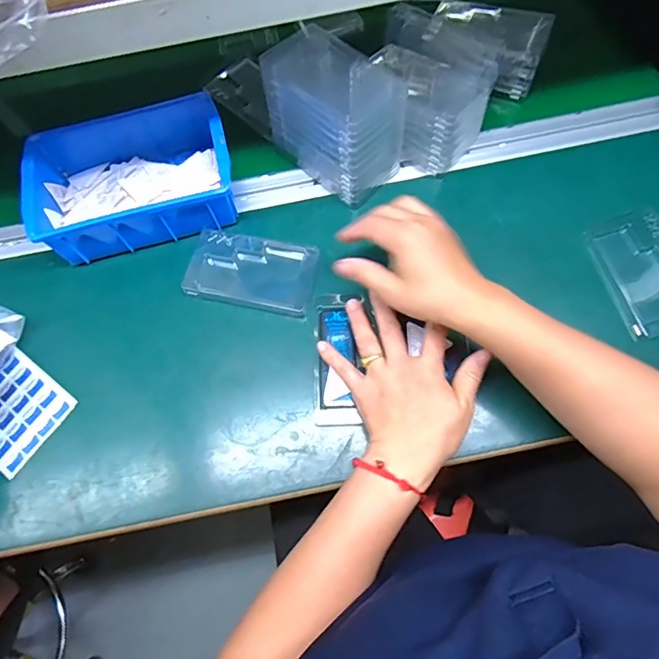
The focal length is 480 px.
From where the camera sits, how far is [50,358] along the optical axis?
475mm

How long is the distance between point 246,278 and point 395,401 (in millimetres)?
206

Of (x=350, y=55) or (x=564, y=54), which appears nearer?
(x=350, y=55)

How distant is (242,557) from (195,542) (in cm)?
15.6

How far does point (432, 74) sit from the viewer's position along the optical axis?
1.650 feet

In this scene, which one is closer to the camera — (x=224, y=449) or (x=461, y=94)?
(x=224, y=449)

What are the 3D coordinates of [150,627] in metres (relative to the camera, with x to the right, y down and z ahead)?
(-0.450, 0.748, 1.194)

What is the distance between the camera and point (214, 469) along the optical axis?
435 mm

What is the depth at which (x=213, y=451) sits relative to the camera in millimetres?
442

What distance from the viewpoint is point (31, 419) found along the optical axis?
18.07 inches

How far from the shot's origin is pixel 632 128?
0.536 meters

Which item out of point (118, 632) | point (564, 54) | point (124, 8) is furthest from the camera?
point (118, 632)

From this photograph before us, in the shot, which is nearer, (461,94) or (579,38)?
(461,94)

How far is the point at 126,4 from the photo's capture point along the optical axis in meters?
0.337

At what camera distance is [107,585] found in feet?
3.754

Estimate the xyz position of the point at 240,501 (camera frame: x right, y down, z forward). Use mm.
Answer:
(-79, 153, 424)

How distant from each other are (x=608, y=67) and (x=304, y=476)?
0.622 meters

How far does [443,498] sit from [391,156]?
44.9 cm

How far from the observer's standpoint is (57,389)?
0.468 metres

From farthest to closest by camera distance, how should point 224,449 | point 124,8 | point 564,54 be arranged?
point 564,54 → point 224,449 → point 124,8

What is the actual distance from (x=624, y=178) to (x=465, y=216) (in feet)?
0.564

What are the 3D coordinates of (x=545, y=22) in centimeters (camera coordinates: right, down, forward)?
(23.3, -33.0, 51.5)

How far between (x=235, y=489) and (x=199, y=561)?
1.046 m
